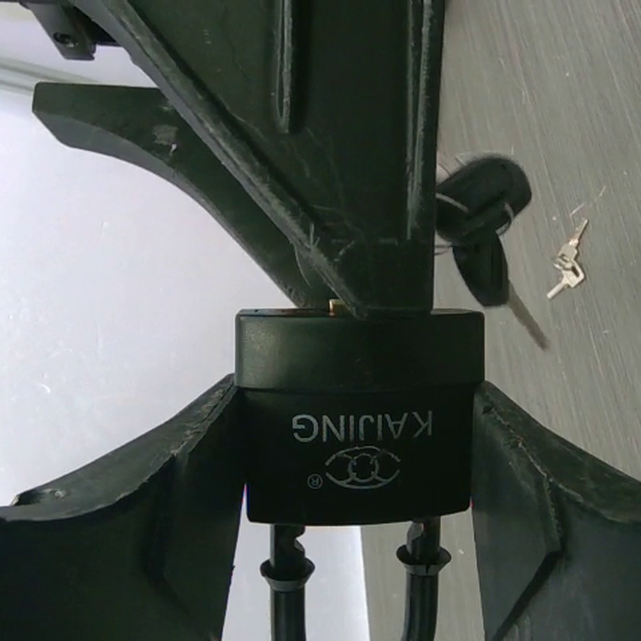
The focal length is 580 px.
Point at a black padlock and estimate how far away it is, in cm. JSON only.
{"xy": [355, 386], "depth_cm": 12.1}
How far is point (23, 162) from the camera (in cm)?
74.8
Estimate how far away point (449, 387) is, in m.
0.126
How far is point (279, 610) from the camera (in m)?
0.131
